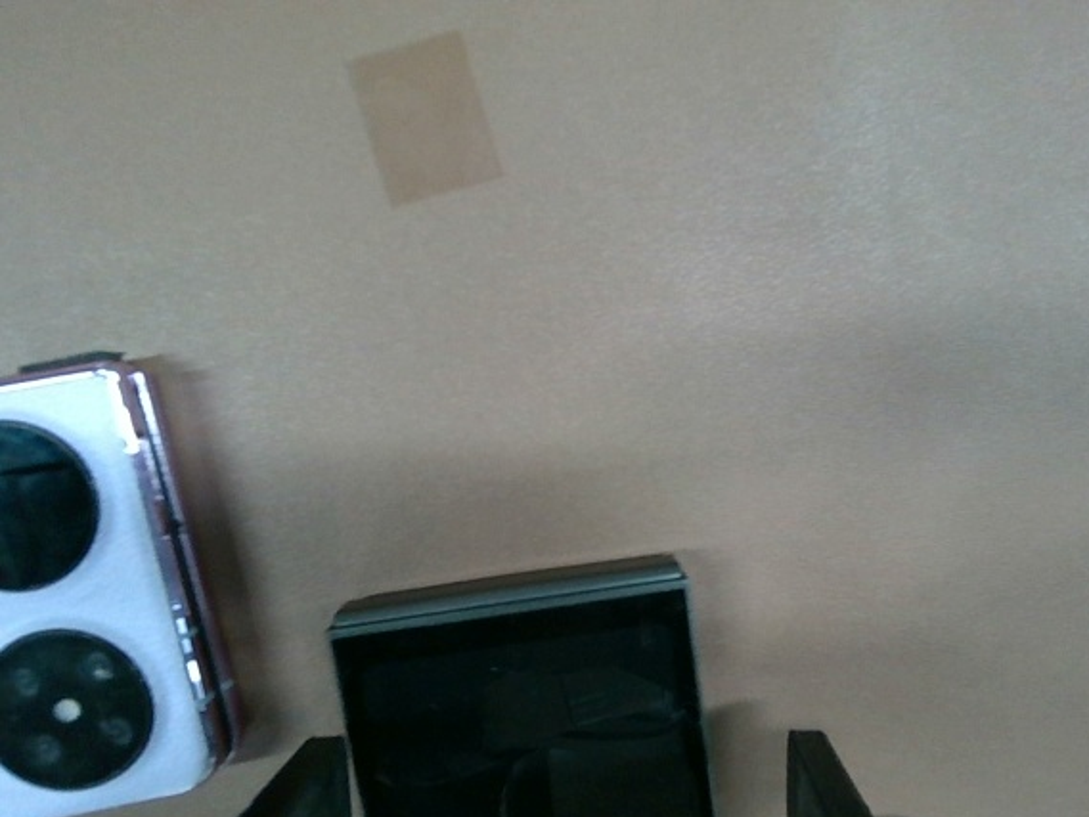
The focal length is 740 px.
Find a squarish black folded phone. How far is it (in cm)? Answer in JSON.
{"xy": [527, 735], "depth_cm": 15.0}
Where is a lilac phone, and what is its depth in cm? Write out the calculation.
Position in the image: (87, 613)
Opposite edges: (120, 358), (120, 804)
Size in the image = 804 − 358 = 446 px
Actual size ≈ 8.7 cm
Depth = focal length × actual size / size in the image = 740 × 8.7 / 446 = 14.4 cm
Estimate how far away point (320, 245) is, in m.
0.150
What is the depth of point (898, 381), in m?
0.160
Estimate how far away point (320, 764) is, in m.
0.138
